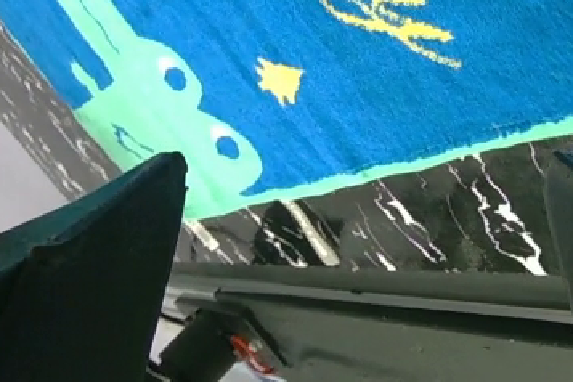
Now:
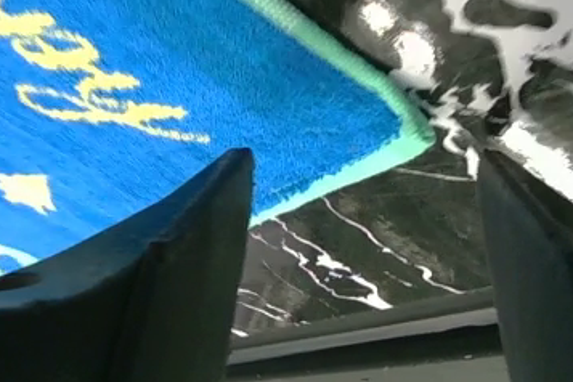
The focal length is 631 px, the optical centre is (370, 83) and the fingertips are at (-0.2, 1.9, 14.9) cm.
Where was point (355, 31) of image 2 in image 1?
out of view
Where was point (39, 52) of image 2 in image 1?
out of view
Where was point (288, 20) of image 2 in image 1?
out of view
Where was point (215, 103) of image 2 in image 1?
[481, 34]
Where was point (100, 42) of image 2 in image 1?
out of view
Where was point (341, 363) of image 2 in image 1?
[467, 326]
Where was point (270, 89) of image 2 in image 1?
[535, 29]
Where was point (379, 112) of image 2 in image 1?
out of view
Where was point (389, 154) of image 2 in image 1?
out of view
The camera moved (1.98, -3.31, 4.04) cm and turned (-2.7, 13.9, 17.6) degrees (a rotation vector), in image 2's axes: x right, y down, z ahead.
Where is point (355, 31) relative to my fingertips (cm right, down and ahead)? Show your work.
In image 1: out of view, so can't triangulate
Depth by eye ~ 13.9 cm
Right of the camera = (x - centre x) * depth / focal length = (355 - 370) * 13.9 / 631 = -0.3 cm
Down from the camera = (y - centre y) * depth / focal length = (31 - 83) * 13.9 / 631 = -1.1 cm
From the fingertips = (right, down, depth) - fingertips = (-0.3, -1.1, 13.9) - (-0.2, 1.9, 14.9) = (-0.1, -3.0, -1.0) cm
Between the fingers? no
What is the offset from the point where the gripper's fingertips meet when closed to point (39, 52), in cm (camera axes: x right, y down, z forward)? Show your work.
In image 1: out of view, so can't triangulate
Depth by eye ~ 17.2 cm
Right of the camera = (x - centre x) * depth / focal length = (39 - 370) * 17.2 / 631 = -9.0 cm
Down from the camera = (y - centre y) * depth / focal length = (52 - 83) * 17.2 / 631 = -0.8 cm
From the fingertips = (right, down, depth) - fingertips = (-9.0, -0.8, 17.2) - (-0.2, 1.9, 14.9) = (-8.8, -2.7, 2.3) cm
Between the fingers? no
